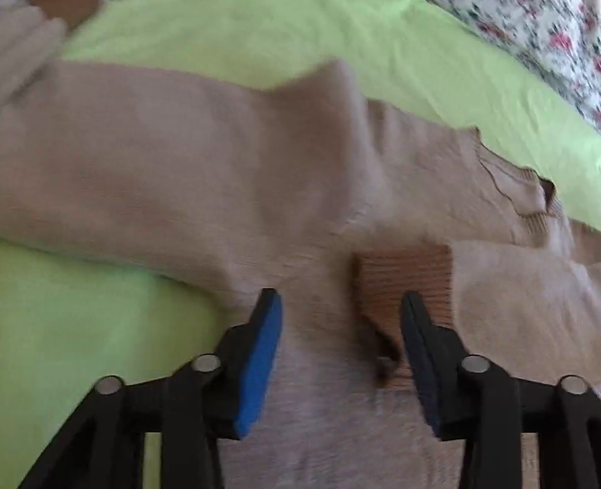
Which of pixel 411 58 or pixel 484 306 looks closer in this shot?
pixel 484 306

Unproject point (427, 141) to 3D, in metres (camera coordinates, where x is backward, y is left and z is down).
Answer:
(-0.259, -0.104, -0.083)

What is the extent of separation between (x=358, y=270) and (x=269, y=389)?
7.6 centimetres

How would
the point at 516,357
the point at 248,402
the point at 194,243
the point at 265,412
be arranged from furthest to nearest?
the point at 516,357 → the point at 194,243 → the point at 265,412 → the point at 248,402

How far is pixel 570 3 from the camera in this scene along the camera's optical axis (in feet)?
0.911

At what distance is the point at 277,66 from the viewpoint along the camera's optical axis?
0.862ft

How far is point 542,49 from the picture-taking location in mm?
341

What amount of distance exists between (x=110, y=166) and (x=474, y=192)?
0.262 metres

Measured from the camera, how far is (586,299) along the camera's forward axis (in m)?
0.259

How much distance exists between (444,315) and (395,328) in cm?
2.7

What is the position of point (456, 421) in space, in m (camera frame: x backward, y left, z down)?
(-0.065, -0.034, 0.041)

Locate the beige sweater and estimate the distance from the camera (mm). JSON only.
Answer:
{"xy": [153, 164], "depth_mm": 158}

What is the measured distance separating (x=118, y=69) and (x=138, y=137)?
67 millimetres

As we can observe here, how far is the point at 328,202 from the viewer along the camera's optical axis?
0.180 meters

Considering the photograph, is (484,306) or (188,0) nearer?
(484,306)

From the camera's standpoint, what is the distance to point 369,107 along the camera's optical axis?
239mm

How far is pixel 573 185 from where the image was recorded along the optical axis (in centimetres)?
39.2

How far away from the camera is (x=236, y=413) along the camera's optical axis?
7.1 centimetres
